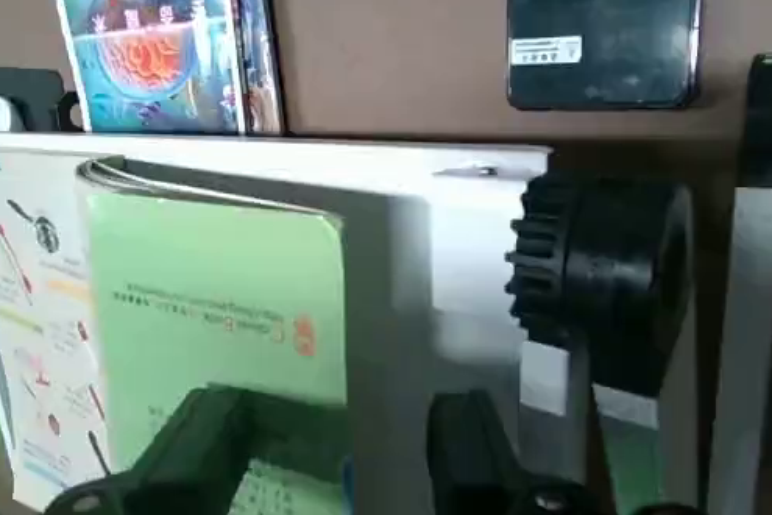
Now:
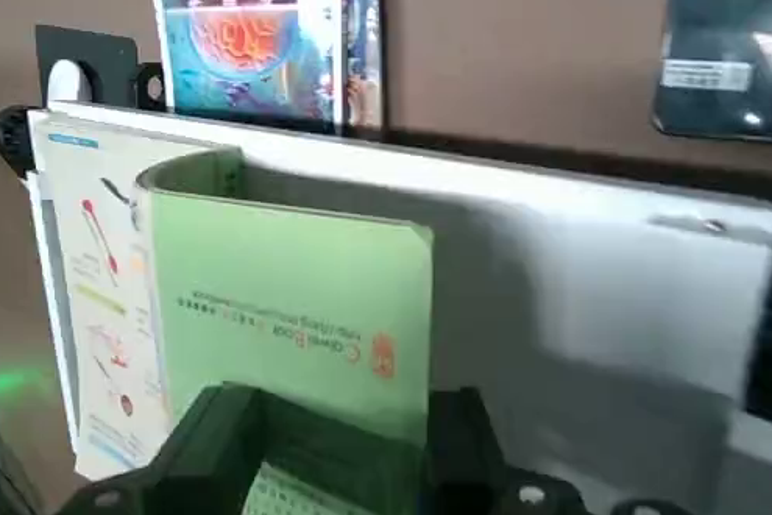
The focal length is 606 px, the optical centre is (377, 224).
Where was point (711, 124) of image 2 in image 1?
[557, 95]
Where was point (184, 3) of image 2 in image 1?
[91, 30]
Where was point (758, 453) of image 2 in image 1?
[542, 376]
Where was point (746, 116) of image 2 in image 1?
[584, 85]
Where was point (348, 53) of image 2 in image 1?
[245, 64]
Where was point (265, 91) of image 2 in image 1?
[175, 108]
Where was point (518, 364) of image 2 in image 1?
[363, 328]
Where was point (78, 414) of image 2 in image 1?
[14, 440]
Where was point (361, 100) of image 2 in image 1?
[261, 108]
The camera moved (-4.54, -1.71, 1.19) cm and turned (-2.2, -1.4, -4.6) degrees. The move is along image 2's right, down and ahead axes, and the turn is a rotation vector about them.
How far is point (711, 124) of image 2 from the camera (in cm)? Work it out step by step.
Match in image 1: (557, 95)
Lens distortion: small
Corrected for the turn = (557, 95) rotated by (2.2, 1.4, 4.6) degrees = (586, 85)
Shift in x = 586 - 711 = -125 px
Pixels from centre = 586 - 377 = 209 px
Depth = (focal length * move right - pixels from centre * move ahead) / shift = (606 * (-4.54) - 209 * 1.19) / (-125) = (-2751.24 - 248.71) / (-125) = -2999.95 / (-125) = 24.0 cm
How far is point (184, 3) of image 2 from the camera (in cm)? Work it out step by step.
Match in image 1: (91, 30)
Lens distortion: small
Corrected for the turn = (91, 30) rotated by (2.2, 1.4, 4.6) degrees = (122, -16)
Shift in x = 122 - 184 = -62 px
Pixels from centre = 122 - 377 = -255 px
Depth = (focal length * move right - pixels from centre * move ahead) / shift = (606 * (-4.54) - (-255) * 1.19) / (-62) = (-2751.24 - (-303.45)) / (-62) = -2447.79 / (-62) = 39.5 cm
